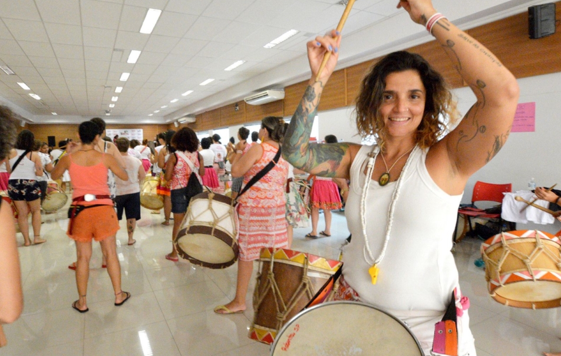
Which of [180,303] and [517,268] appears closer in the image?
[517,268]

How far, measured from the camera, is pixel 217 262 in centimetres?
257

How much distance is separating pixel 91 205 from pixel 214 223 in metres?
1.11

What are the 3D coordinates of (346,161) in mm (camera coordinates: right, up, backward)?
(242, 65, -1244)

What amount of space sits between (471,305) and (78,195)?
348cm

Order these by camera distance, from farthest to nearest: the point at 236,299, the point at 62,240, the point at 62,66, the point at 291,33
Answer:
the point at 62,66 > the point at 291,33 > the point at 62,240 > the point at 236,299

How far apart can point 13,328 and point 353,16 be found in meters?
5.58

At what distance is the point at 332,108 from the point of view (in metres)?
7.36

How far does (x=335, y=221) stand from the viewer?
20.0 feet

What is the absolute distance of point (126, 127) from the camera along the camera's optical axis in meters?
19.8

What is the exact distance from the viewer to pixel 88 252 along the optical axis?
269 centimetres

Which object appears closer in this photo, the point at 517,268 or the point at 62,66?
the point at 517,268

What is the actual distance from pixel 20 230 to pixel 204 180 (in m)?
2.65

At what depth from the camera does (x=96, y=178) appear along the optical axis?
263 cm

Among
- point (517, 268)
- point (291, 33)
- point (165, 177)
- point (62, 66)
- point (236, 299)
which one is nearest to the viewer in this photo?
point (517, 268)

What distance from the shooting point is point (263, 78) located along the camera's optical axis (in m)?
9.10

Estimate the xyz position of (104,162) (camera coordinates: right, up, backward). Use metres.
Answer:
(-1.45, 0.13, -2.69)

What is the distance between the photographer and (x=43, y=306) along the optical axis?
2919 mm

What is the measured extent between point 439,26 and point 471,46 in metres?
0.10

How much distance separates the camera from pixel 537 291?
1952 millimetres

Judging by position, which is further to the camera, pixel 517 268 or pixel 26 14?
pixel 26 14

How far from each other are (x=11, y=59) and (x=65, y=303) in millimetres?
6255

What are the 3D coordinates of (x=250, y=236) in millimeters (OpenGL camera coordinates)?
(-240, -447, -2607)
